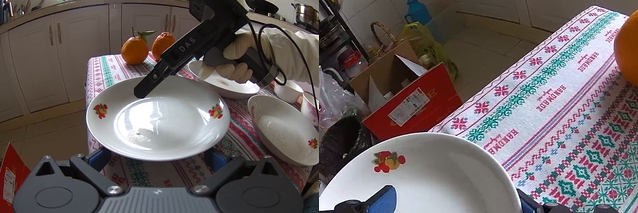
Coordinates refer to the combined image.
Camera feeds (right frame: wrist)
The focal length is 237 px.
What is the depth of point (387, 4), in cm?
138.6
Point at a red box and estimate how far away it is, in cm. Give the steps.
Pixel: (413, 106)
Edge pixels: (363, 123), (444, 65)
Size in the image = √((444 - 363)² + (123 - 65)²) = 100 px
Physical size ≈ 29.8 cm
Distance = focal length × physical size / size in the image = 237 × 29.8 / 100 = 70.6 cm
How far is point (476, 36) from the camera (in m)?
1.408
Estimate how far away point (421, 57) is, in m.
1.118
